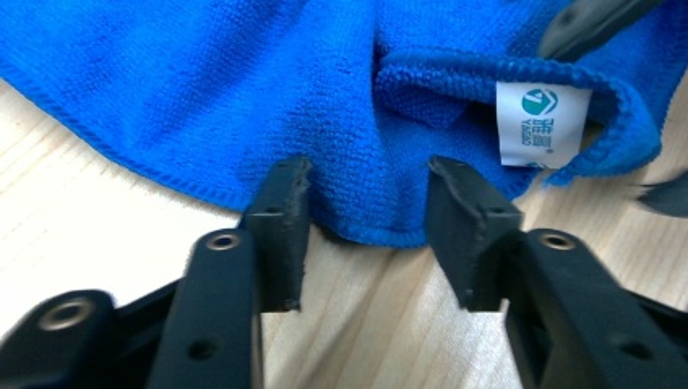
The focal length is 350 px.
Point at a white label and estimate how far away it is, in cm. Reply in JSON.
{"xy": [541, 123], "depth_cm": 10.3}
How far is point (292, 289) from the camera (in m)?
0.07
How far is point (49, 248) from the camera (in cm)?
10.2
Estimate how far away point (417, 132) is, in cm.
10.5
